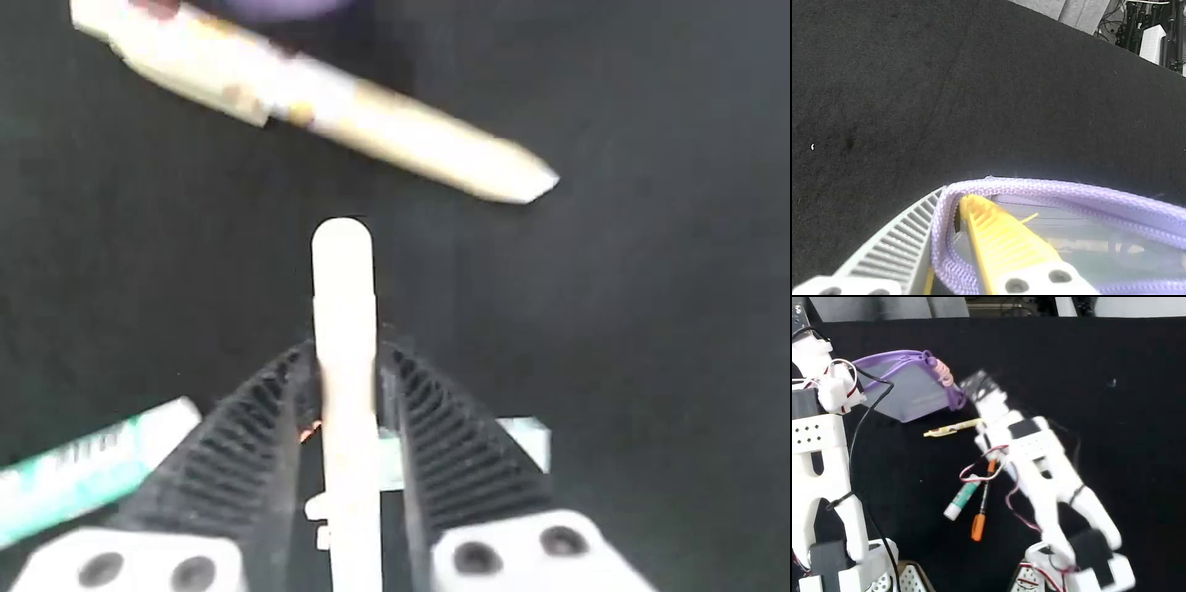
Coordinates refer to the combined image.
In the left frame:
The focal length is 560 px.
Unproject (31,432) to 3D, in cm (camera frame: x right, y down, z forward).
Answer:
(-11.5, 4.2, 17.1)

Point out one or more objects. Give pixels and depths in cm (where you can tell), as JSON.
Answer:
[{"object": "white stick-shaped pen", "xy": [343, 282]}, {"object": "yellow pen", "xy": [309, 106], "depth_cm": 16.1}, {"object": "green-and-white glue stick", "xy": [75, 474], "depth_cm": 15.9}]

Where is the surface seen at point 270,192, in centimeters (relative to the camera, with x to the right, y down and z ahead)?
(-4.1, -3.2, 16.9)

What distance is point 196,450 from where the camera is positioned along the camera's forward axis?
97 mm

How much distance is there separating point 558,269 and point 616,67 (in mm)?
64

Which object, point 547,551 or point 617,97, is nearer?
point 547,551

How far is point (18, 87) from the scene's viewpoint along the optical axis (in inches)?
6.28

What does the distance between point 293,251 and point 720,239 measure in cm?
13.7

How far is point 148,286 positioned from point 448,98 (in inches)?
4.23

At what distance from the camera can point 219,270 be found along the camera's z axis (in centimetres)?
17.1

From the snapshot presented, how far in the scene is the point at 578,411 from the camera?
18.5cm

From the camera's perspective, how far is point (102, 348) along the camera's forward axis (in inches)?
6.73

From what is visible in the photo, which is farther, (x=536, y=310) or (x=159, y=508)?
(x=536, y=310)

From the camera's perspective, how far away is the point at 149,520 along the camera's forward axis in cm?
8.3

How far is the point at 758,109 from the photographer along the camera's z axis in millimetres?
176

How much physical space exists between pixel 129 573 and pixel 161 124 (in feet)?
0.436

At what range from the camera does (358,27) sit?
165 mm

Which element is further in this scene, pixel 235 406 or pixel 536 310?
pixel 536 310
